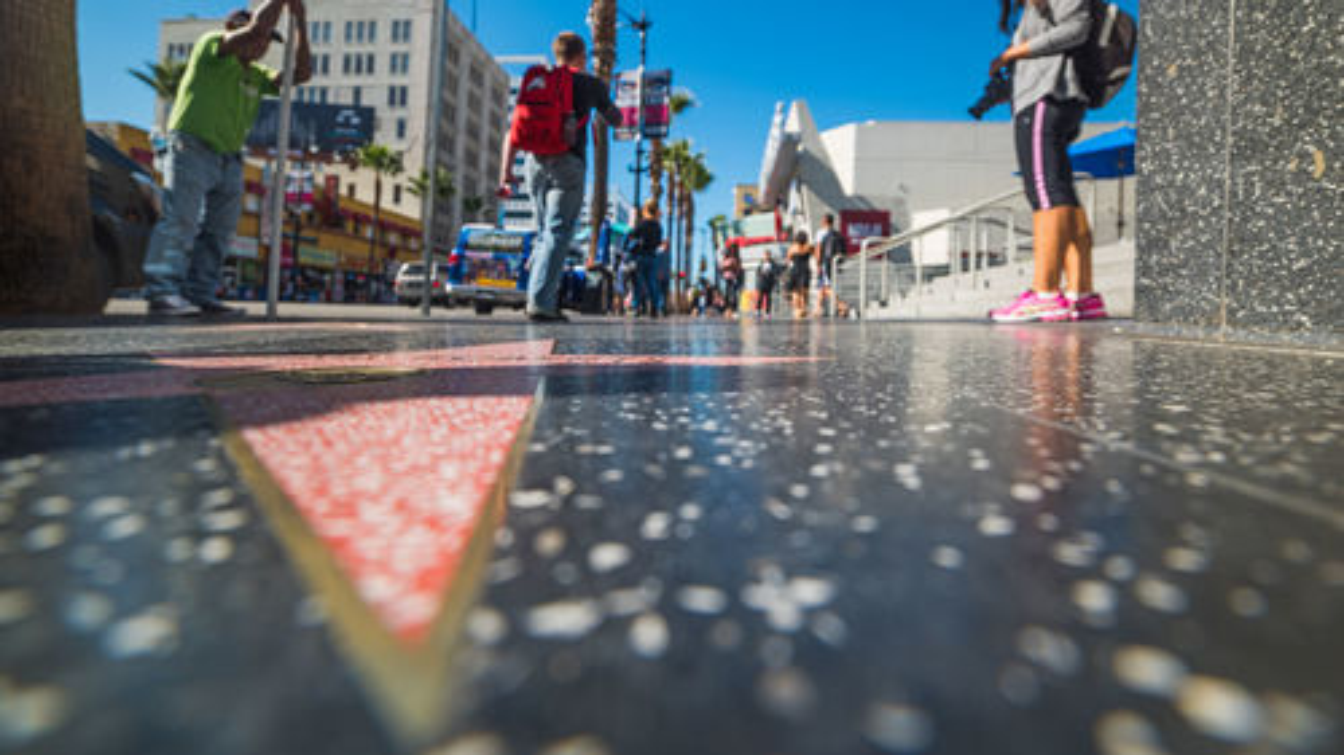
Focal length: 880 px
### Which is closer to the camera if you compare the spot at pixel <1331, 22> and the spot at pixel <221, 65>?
The spot at pixel <1331, 22> is closest.

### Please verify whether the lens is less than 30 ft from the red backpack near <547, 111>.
Yes.

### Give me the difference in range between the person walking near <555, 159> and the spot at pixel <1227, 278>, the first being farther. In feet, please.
About 4.9 ft further away.

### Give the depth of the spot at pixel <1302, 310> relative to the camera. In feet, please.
The depth is 10.5 ft.

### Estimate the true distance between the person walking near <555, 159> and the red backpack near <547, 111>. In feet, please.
0.9 ft or so.

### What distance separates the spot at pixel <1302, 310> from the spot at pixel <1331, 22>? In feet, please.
approx 3.4 ft

